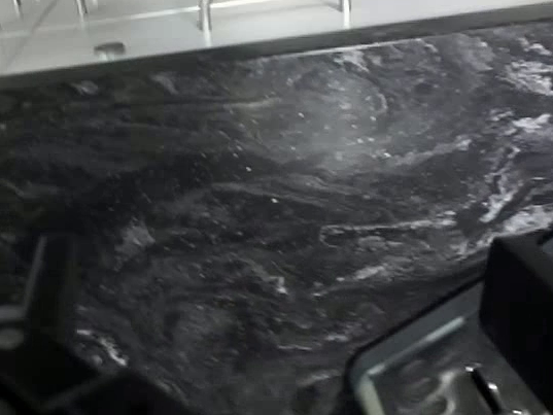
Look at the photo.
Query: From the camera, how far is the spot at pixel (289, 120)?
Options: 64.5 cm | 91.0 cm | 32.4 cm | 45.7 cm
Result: 45.7 cm
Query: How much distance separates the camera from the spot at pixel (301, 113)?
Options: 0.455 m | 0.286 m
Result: 0.455 m
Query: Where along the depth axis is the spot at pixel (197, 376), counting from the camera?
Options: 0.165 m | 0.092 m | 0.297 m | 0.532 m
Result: 0.532 m
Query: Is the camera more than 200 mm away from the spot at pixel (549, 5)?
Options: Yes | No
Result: Yes
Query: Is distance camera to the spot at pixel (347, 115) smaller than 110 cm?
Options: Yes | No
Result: Yes
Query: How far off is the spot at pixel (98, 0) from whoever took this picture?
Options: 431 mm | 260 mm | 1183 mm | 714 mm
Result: 714 mm
